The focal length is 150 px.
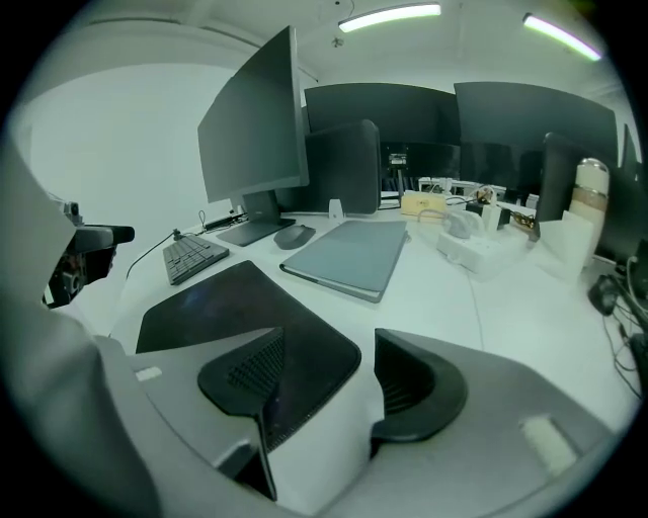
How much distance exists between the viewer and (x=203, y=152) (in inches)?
15.86

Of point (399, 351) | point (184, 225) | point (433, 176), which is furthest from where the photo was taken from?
point (184, 225)

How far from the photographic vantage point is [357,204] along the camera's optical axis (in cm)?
39.7

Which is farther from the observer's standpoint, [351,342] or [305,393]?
[351,342]

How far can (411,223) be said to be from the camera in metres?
0.349

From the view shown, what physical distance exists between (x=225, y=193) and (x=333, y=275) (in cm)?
43.0

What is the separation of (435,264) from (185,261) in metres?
0.471

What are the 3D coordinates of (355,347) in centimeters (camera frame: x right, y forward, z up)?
(2.4, 10.9, -7.3)

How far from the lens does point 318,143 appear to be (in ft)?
1.189

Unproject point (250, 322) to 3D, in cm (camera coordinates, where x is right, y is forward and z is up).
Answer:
(-7.7, 14.0, -6.8)

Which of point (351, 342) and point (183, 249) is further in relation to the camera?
point (183, 249)

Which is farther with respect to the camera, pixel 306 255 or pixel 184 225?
pixel 184 225

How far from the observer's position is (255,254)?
29.1cm

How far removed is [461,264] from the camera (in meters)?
0.178

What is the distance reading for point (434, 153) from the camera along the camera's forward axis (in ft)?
1.457

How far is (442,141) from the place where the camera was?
0.418 metres

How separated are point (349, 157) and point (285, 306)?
37.1 centimetres

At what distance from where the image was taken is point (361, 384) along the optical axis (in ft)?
0.281

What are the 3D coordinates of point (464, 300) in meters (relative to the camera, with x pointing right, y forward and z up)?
(0.149, 0.128, -0.049)

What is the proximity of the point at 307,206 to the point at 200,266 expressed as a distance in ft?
1.177

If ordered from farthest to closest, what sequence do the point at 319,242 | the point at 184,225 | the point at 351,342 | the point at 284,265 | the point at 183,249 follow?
the point at 184,225
the point at 183,249
the point at 319,242
the point at 284,265
the point at 351,342

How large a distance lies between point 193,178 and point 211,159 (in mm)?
1228

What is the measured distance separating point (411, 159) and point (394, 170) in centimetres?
8.1
